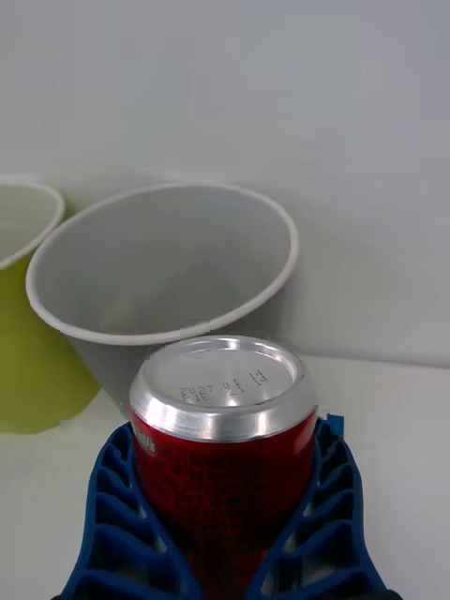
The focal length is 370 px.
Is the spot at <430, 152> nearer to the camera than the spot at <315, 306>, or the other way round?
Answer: The spot at <430, 152>
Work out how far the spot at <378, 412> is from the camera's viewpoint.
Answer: 41.2 cm
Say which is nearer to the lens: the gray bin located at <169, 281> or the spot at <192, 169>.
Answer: The spot at <192, 169>
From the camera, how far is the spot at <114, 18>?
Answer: 27.4 cm
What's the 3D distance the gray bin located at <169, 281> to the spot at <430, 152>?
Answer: 27.8 cm
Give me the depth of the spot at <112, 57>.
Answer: 29.3 cm
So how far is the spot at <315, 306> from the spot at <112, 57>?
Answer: 31.6 cm
